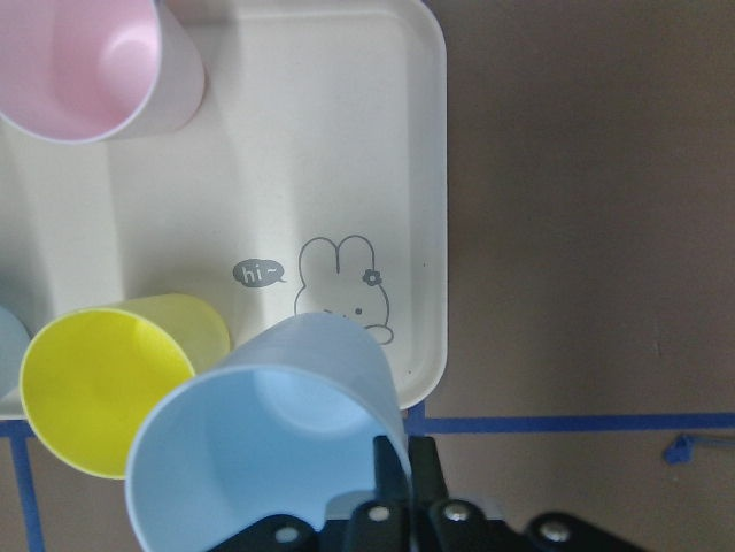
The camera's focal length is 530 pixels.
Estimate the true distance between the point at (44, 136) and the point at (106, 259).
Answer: 3.8 inches
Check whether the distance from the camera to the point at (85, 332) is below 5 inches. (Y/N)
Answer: N
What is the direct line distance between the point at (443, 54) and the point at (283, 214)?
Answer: 4.8 inches
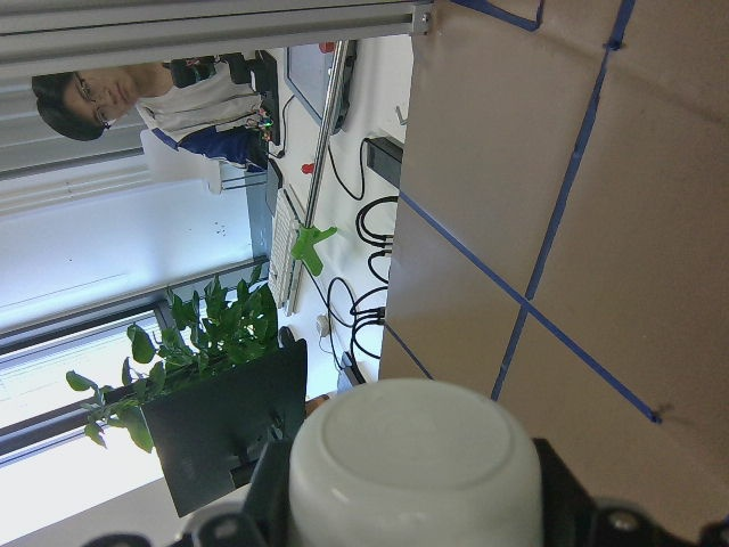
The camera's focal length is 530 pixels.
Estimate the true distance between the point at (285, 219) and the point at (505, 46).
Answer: 33.6 inches
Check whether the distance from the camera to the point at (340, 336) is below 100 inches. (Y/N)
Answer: Y
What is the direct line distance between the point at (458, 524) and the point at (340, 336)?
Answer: 44.8 inches
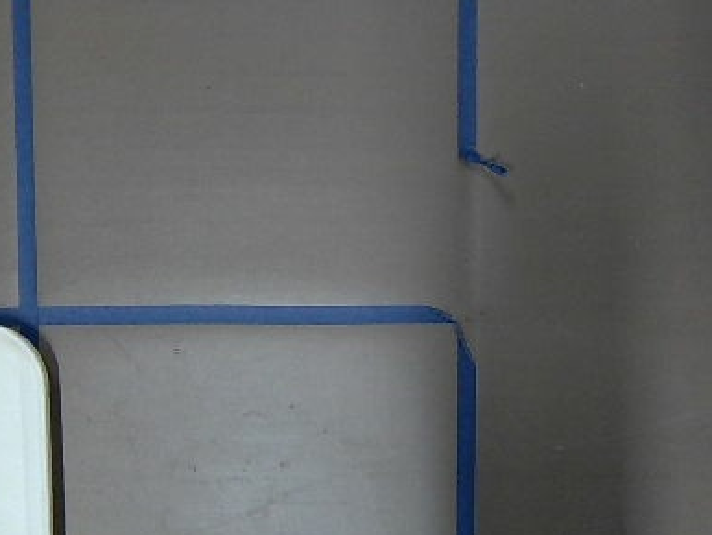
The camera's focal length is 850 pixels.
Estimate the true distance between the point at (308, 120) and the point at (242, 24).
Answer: 2.4 inches
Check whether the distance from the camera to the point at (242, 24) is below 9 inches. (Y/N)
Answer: N
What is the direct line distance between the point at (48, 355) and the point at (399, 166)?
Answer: 8.6 inches
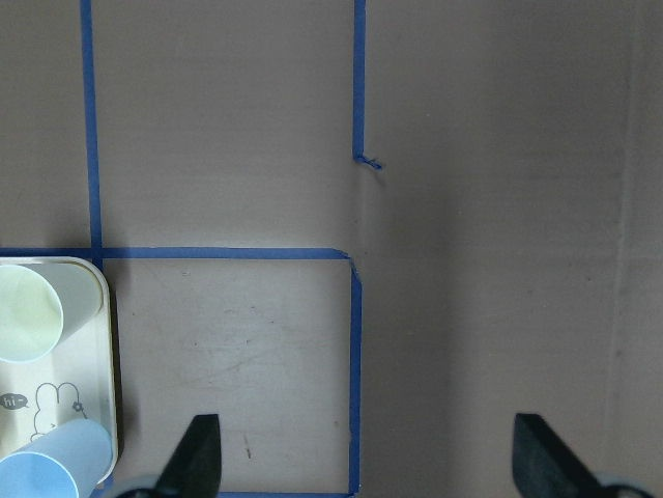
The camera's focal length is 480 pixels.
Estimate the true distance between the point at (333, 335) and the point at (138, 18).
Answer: 13.0 inches
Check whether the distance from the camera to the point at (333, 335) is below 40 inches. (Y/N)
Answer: Y
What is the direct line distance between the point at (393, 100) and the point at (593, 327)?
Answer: 11.0 inches
